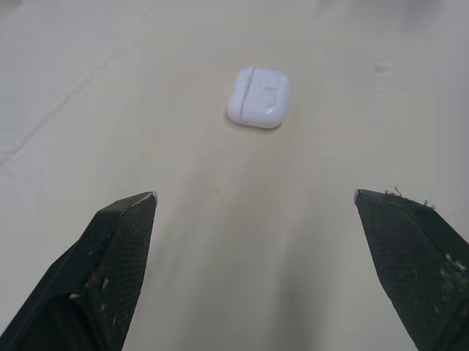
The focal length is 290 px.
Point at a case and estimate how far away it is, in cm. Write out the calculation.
Location: (258, 96)
Endpoints: (233, 92), (287, 103)
Apparent span = sqrt((287 - 233)^2 + (103 - 92)^2) = 55 px
Physical span ≈ 4.2 cm
Depth = focal length * physical span / apparent span = 290 * 4.2 / 55 = 22.1 cm
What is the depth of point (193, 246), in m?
0.173
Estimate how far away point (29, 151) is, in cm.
22.4
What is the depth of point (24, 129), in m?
0.236
